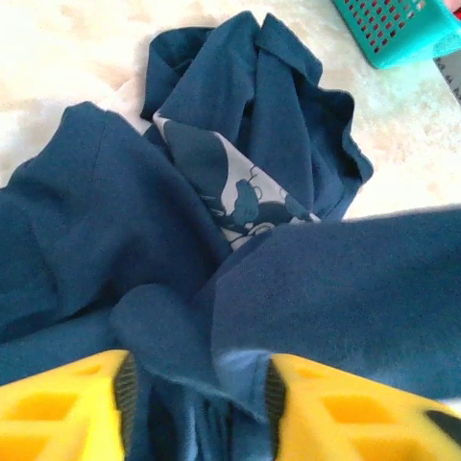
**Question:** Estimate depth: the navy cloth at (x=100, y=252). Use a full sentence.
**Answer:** Along the camera's viewing axis, the navy cloth at (x=100, y=252) is 220 millimeters out.

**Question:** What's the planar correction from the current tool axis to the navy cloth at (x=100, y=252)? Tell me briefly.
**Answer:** Move the gripper 58 millimeters left and 34 millimeters down.

